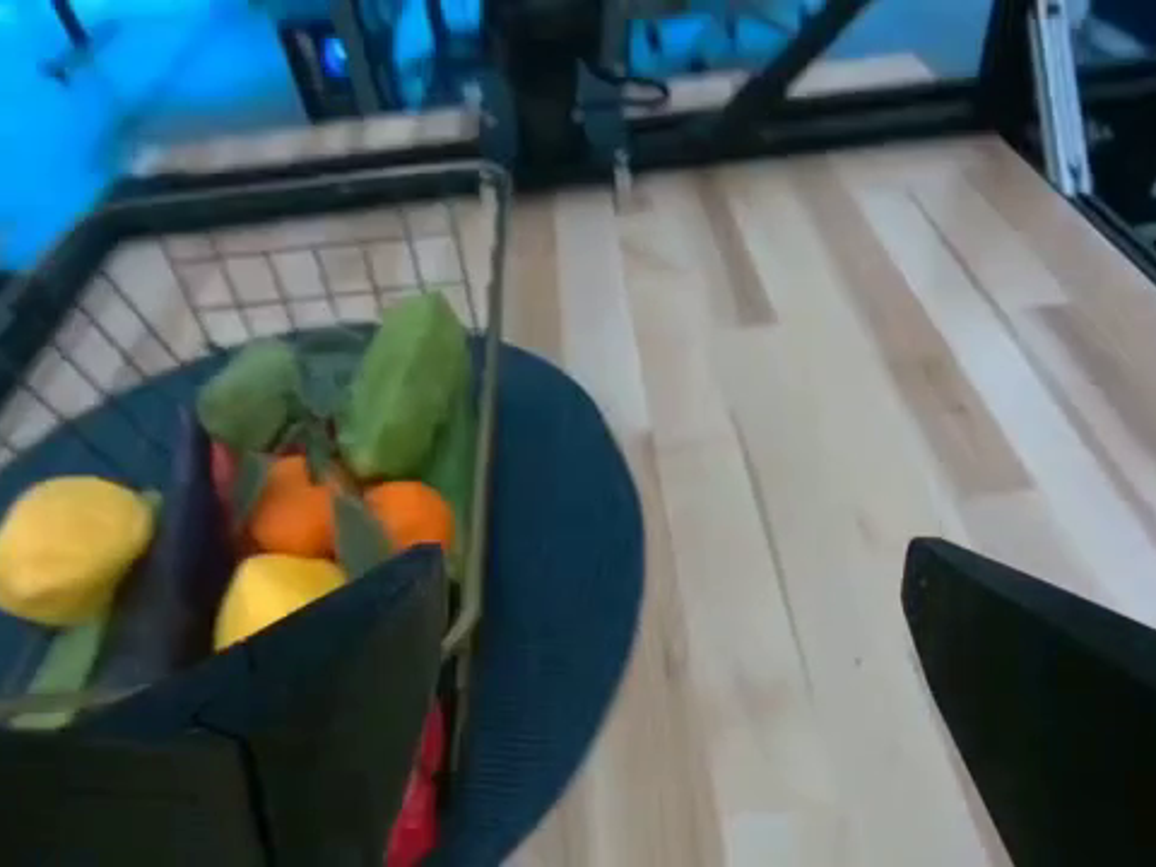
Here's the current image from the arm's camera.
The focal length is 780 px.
Any idea how wide the produce near (68, 543) is? Round it.
=> 5 cm
Please estimate how far the eggplant near (157, 639) lies from the produce near (68, 543). Round it.
=> 5 cm
Guess how far the produce near (68, 543) is from the lens. Round it.
=> 29 cm
